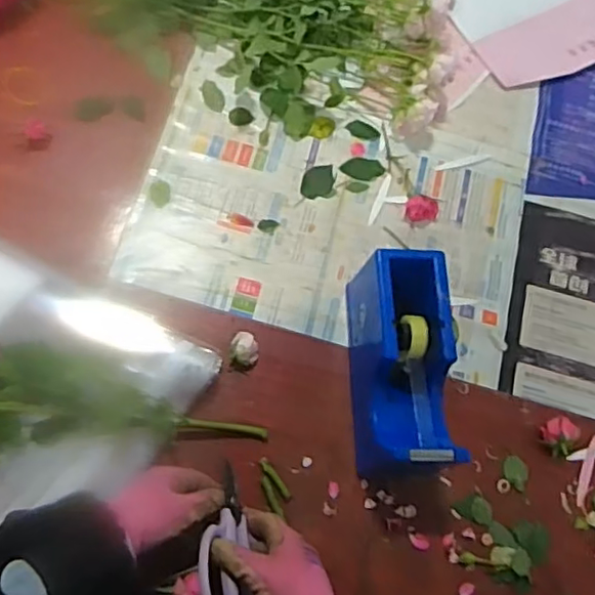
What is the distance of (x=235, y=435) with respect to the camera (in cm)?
60.2

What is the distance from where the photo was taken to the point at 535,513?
2.035 ft

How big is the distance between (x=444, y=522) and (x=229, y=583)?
22.0cm

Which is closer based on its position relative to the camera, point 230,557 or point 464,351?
point 230,557

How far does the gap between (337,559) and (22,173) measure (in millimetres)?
525

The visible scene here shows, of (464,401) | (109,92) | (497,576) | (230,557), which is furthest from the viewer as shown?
(109,92)

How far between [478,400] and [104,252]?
0.42m

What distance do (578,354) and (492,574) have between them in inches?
9.88

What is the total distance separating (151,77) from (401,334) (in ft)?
1.39

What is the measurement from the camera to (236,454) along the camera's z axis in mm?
600

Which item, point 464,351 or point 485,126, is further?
point 485,126

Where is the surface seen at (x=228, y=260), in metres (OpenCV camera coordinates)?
(-0.075, -0.039, 0.666)

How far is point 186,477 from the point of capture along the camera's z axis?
21.56 inches

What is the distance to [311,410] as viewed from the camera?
2.074 ft

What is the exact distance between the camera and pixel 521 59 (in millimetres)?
825

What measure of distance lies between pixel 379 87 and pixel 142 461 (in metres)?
0.52

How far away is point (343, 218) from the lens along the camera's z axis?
0.72 m

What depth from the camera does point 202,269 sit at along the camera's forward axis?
0.66 meters

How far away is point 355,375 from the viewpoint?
2.074ft

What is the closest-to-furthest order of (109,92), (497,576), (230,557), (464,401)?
(230,557), (497,576), (464,401), (109,92)

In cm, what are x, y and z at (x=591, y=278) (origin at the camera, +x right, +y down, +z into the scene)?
(31.9, -2.0, 72.7)

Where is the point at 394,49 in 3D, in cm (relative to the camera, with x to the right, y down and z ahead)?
(11.4, -30.0, 78.7)

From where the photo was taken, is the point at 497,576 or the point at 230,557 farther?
the point at 497,576
